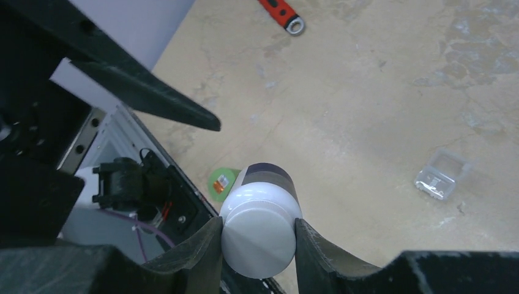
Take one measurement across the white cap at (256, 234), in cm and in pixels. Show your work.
Physical size ~ 5.1 cm
Opposite edges: (249, 276), (266, 182)
Apparent size = sqrt((266 - 249)**2 + (276 - 182)**2) = 96 px
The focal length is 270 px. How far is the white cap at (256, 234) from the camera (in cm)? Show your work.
Distance from the camera = focal length * physical size / apparent size = 270 * 5.1 / 96 = 14.3 cm
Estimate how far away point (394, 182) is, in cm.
37.0
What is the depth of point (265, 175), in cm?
18.0
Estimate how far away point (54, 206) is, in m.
0.158
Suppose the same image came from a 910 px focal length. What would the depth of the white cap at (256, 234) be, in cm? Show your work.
Distance from the camera = focal length * physical size / apparent size = 910 * 5.1 / 96 = 48.3 cm
